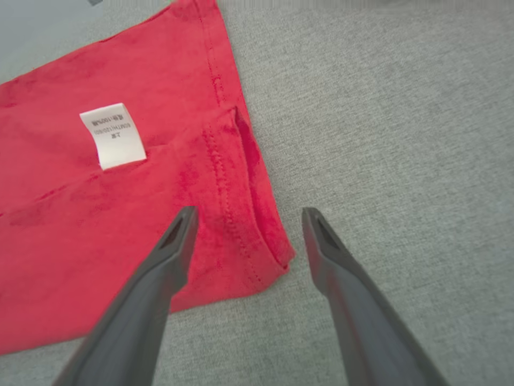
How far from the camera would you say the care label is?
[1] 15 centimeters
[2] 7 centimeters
1
